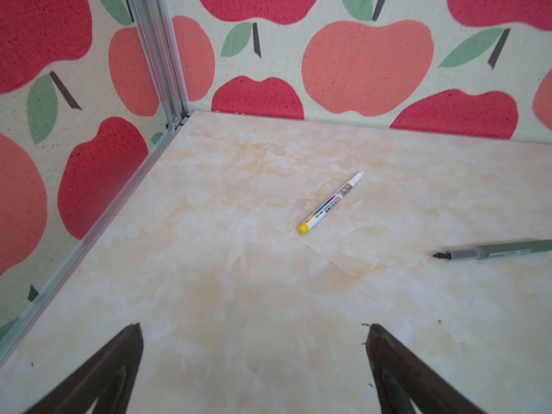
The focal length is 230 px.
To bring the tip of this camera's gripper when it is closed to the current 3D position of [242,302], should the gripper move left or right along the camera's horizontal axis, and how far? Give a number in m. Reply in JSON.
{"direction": "left", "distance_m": 0.021}

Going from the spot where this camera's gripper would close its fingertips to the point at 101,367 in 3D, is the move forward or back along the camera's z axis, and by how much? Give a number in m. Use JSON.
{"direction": "back", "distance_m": 0.027}

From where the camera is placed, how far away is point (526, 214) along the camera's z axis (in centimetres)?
29.3

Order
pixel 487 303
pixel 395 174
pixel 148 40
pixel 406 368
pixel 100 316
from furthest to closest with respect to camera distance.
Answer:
pixel 148 40 > pixel 395 174 > pixel 487 303 > pixel 100 316 > pixel 406 368

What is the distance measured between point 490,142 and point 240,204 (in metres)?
0.388

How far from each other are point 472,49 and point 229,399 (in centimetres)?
49.1

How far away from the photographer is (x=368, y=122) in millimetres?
436

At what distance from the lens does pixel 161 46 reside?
0.366 meters

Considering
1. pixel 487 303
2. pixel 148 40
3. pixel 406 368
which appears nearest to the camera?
pixel 406 368

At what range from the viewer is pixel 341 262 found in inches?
9.41

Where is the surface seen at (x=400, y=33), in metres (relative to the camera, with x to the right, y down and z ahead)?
(0.175, -0.232, 0.346)

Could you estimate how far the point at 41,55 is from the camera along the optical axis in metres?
0.210

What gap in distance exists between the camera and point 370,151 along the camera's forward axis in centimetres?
35.8

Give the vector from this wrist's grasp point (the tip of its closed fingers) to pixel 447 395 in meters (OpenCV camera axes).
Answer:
(0.055, -0.003, -0.028)

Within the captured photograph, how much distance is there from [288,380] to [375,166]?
10.53 inches

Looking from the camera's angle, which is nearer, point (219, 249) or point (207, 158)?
point (219, 249)

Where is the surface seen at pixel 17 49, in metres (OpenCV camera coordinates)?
(-0.241, -0.138, 0.190)

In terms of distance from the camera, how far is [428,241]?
261mm

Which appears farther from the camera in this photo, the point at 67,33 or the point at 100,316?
the point at 67,33

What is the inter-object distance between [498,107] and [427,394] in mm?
487

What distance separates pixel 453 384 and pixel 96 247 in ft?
1.086

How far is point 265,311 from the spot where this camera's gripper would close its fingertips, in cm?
11.6

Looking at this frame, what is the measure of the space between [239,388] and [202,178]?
0.222m

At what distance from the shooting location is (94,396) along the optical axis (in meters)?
0.065

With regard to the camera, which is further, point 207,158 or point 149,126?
point 149,126

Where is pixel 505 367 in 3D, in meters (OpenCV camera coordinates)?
(0.169, 0.111, 0.194)

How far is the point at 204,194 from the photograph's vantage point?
0.287 m
